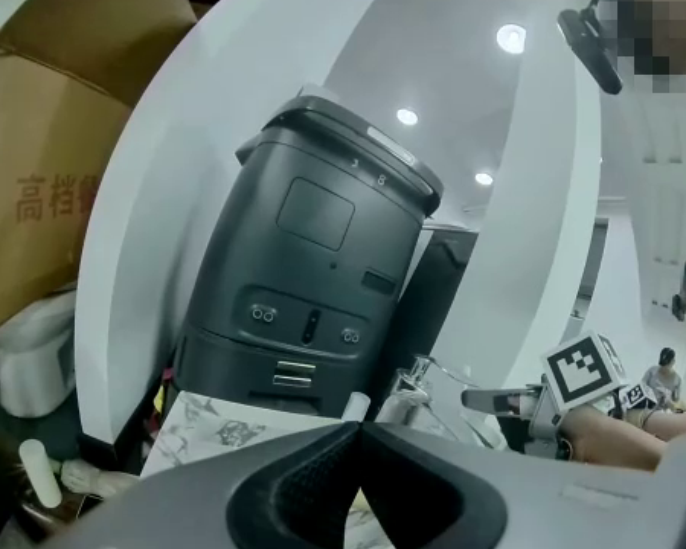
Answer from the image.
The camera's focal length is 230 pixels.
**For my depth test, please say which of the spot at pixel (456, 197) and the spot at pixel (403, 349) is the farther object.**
The spot at pixel (456, 197).

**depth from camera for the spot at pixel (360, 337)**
About 59.3 centimetres.

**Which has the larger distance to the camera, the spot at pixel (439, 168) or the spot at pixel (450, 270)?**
The spot at pixel (439, 168).

